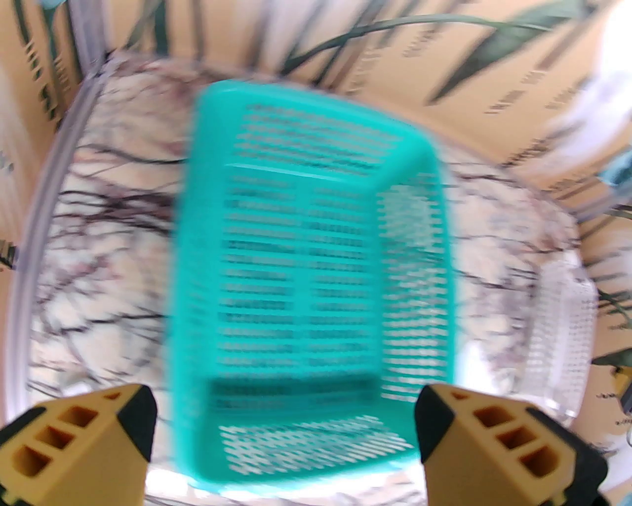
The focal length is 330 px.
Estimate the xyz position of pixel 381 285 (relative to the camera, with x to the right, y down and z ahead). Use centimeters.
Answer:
(11.1, 5.0, 37.9)

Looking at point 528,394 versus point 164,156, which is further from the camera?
point 528,394

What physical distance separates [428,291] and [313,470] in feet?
0.687

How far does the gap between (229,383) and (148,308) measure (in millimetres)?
110

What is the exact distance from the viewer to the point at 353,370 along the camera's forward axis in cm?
34.8

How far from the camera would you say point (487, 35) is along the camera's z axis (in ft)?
0.970

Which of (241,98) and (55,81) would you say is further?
(55,81)

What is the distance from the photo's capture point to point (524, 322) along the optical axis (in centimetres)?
46.5

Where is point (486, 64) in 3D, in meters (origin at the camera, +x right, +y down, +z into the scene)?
(0.284, -0.253, 0.346)

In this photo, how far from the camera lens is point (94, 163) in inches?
12.64

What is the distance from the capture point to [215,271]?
33.1 centimetres

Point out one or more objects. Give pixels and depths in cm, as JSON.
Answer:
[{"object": "teal basket", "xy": [306, 266], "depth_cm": 36.2}]

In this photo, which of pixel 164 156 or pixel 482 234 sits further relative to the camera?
pixel 482 234

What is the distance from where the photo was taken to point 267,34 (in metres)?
0.368

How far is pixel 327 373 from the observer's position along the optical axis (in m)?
0.339

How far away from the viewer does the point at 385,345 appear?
0.358 m

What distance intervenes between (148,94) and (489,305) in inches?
22.91

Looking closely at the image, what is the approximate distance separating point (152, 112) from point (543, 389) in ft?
2.304
